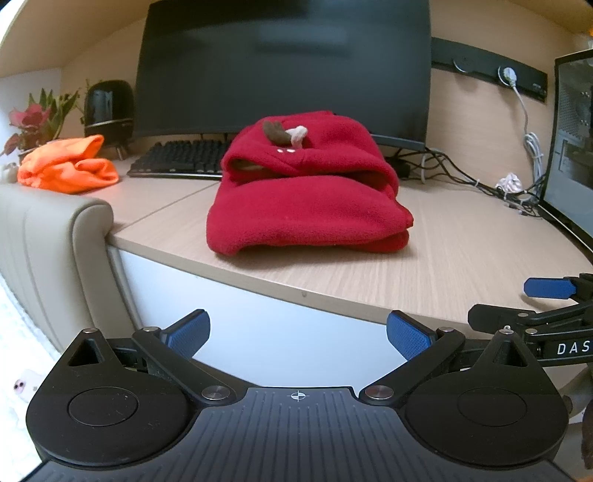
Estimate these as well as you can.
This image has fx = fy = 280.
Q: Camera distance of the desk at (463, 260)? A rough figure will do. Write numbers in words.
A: Twenty-eight centimetres
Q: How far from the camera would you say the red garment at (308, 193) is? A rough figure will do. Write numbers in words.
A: Twenty-six centimetres
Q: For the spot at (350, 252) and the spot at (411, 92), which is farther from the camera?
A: The spot at (411, 92)
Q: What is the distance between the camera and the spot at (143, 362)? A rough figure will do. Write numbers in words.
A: Eight centimetres
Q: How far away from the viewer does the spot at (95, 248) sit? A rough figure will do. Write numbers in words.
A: Twenty-five centimetres
